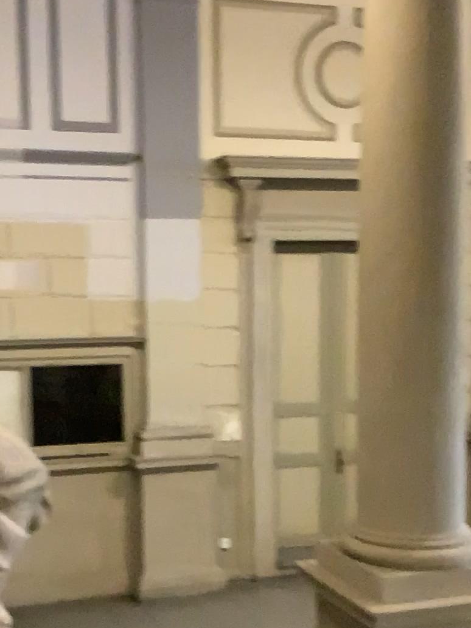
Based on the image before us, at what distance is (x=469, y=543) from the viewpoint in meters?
4.85

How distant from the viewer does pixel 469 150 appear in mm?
4828

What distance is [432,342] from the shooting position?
474 centimetres

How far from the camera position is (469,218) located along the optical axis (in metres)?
4.83

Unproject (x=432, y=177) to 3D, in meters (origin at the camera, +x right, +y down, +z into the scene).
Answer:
(0.94, -0.65, 4.74)

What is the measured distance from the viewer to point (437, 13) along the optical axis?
15.6ft

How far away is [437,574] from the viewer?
4.66m

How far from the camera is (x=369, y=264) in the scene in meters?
4.72

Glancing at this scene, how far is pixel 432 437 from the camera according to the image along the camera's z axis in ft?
15.6

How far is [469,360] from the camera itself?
489cm
